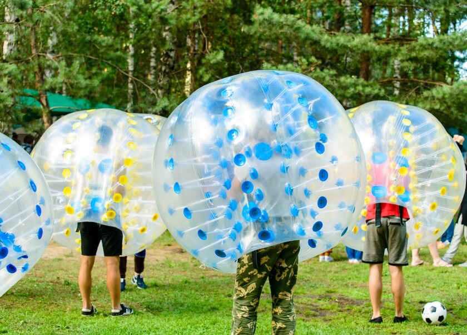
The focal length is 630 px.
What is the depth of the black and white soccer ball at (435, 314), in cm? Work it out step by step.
Endpoints: (421, 313), (447, 313)
Physical span ≈ 24.3 cm
Apparent span = 447 - 421 = 26 px
Distance = focal length × physical span / apparent span = 630 × 24.3 / 26 = 588.8 cm
